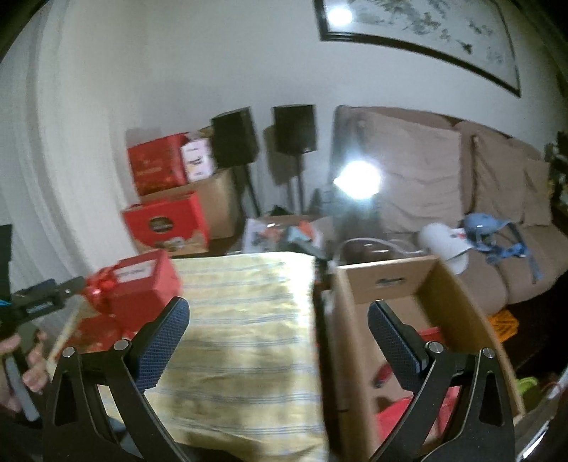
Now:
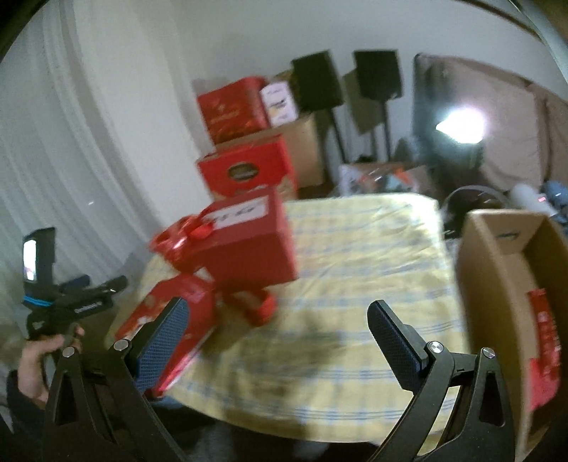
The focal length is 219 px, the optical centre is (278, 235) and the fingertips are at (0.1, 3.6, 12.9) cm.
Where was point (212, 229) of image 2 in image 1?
[116, 283]
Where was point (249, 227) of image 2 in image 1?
[137, 284]
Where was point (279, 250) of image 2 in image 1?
[158, 302]
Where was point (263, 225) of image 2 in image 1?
[146, 283]
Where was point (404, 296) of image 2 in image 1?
[255, 342]
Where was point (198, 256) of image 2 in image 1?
[110, 302]
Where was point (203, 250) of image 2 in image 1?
[111, 298]
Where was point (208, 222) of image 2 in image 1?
[114, 277]
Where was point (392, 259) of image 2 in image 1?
[252, 311]
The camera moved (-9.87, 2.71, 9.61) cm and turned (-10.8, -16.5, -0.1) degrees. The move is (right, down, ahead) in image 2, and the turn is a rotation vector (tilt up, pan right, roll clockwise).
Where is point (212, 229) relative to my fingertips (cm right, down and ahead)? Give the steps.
Match in image 1: (116, 283)
Lens distortion: too large to triangulate
Depth by eye ≈ 28.4 cm
Right of the camera ≈ -8.8 cm
Down from the camera ≈ -0.8 cm
Offset = (right, down, depth) − fingertips = (-8.8, -0.8, 28.4) − (0.1, 3.6, 12.9) = (-8.9, -4.4, 15.5) cm
Between the fingers? no
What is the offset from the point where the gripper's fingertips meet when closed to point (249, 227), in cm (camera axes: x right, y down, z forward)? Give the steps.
Match in image 1: (137, 284)
Lens distortion: too large to triangulate
Depth by eye ≈ 26.5 cm
Right of the camera = (x − centre x) × depth / focal length = (249 − 278) × 26.5 / 219 = -3.5 cm
Down from the camera = (y − centre y) × depth / focal length = (227 − 235) × 26.5 / 219 = -1.0 cm
Offset = (right, down, depth) − fingertips = (-3.5, -1.0, 26.5) − (0.1, 3.6, 12.9) = (-3.6, -4.6, 13.6) cm
Between the fingers? no
